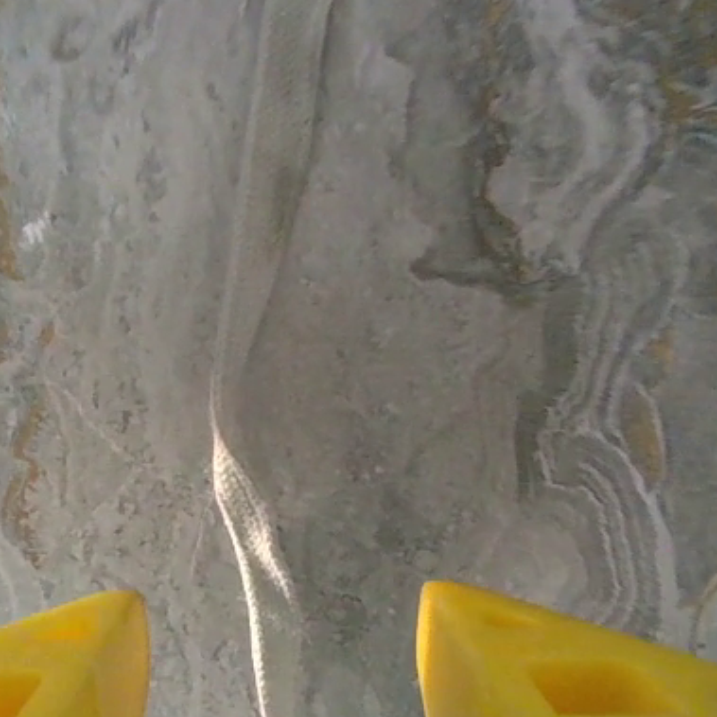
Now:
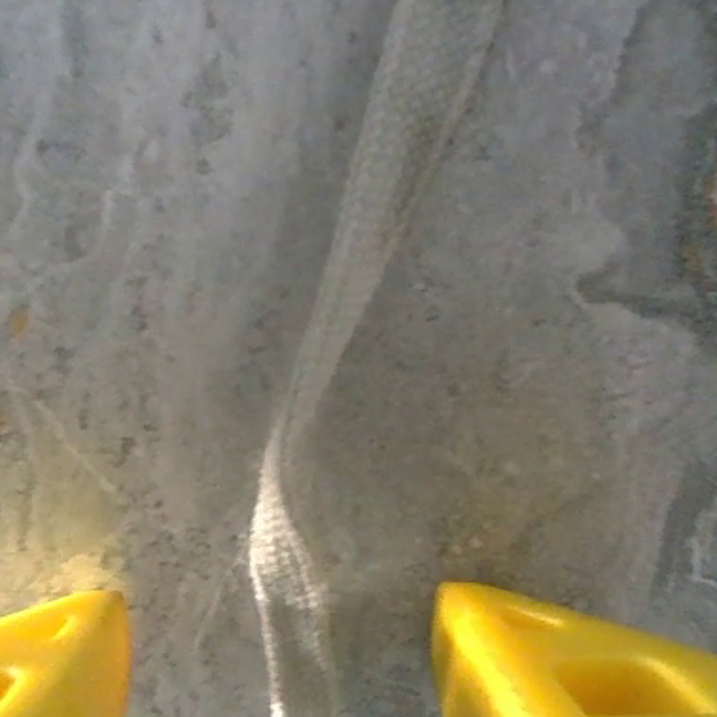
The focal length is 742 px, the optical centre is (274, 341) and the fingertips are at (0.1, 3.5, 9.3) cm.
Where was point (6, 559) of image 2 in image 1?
[53, 511]
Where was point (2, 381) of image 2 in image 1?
[41, 377]
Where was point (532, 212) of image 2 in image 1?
[369, 222]
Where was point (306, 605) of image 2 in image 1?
[264, 534]
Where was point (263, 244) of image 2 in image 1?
[198, 264]
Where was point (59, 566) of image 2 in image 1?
[90, 514]
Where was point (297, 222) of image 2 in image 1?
[217, 247]
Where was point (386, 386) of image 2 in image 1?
[294, 355]
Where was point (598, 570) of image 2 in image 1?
[474, 483]
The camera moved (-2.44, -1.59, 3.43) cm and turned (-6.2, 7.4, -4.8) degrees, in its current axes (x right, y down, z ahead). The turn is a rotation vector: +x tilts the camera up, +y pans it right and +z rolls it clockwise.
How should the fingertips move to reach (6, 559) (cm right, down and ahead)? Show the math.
Same point in image 1: (53, 511)
Lens distortion: small
Without the rotation = (53, 511) rotated by (6.2, -7.4, 4.8) degrees = (-62, 411)
Parallax in y = 411 − 559 = -148 px
Pixels from centre = 411 − 341 = 70 px
Depth = (focal length × move down − pixels from centre × move ahead) ÷ parallax = (742 × (-1.59) − 70 × 3.43) ÷ (-148) = (-1179.78 − 240.1) ÷ (-148) = -1419.88 ÷ (-148) = 9.6 cm
Right of the camera = (x − centre x) × depth ÷ focal length = (6 − 274) × 9.6 ÷ 742 = -3.5 cm
Down from the camera = (y − centre y) × depth ÷ focal length = (559 − 341) × 9.6 ÷ 742 = 2.8 cm
Offset = (right, down, depth) − fingertips = (-3.5, 2.8, 9.6) − (0.1, 3.5, 9.3) = (-3.6, -0.7, 0.3) cm
Between the fingers? maybe
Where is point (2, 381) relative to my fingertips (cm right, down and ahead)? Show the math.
Same point in image 1: (41, 377)
Lens distortion: small
Without the rotation = (41, 377) rotated by (6.2, -7.4, 4.8) degrees = (-69, 272)
Parallax in y = 272 − 381 = -109 px
Pixels from centre = 272 − 341 = -69 px
Depth = (focal length × move down − pixels from centre × move ahead) ÷ parallax = (742 × (-1.59) − (-69) × 3.43) ÷ (-109) = (-1179.78 − (-236.67)) ÷ (-109) = -943.11 ÷ (-109) = 8.7 cm
Right of the camera = (x − centre x) × depth ÷ focal length = (2 − 274) × 8.7 ÷ 742 = -3.2 cm
Down from the camera = (y − centre y) × depth ÷ focal length = (381 − 341) × 8.7 ÷ 742 = 0.5 cm
Offset = (right, down, depth) − fingertips = (-3.2, 0.5, 8.7) − (0.1, 3.5, 9.3) = (-3.3, -3.0, -0.6) cm
Between the fingers? no
